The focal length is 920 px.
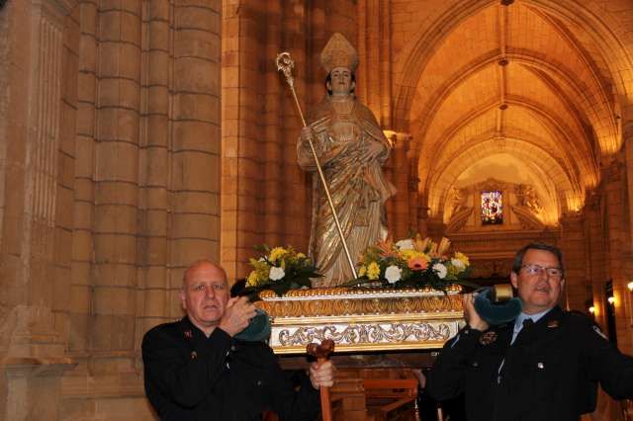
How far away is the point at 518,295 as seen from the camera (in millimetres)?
3656

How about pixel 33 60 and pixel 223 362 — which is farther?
pixel 33 60

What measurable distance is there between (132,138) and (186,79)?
39.0 inches

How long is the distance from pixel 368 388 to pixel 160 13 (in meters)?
5.44

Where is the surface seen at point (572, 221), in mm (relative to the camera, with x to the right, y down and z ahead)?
(9620, 428, 34625)

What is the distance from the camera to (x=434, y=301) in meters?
5.18

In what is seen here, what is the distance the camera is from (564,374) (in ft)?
11.5

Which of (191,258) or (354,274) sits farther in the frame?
(191,258)

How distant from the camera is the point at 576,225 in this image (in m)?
34.4

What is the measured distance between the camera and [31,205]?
21.7ft

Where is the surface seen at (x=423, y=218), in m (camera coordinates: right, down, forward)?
(3.76, 0.29, 32.28)

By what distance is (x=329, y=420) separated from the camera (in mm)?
3447

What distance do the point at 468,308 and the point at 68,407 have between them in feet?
15.6

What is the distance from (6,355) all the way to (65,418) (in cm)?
138

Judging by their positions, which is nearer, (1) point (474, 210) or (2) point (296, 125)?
(2) point (296, 125)

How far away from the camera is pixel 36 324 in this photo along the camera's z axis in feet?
21.5

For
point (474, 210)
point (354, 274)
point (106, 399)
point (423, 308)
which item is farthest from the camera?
point (474, 210)

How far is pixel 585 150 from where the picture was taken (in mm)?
32281

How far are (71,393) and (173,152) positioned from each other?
104 inches

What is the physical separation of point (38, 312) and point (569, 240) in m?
30.2

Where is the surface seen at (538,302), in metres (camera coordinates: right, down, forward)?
(0.86, 0.36, 3.58)

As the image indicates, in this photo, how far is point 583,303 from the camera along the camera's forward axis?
33.1 meters

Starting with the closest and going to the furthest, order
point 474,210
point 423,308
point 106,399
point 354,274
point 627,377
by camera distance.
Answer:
point 627,377 → point 423,308 → point 354,274 → point 106,399 → point 474,210
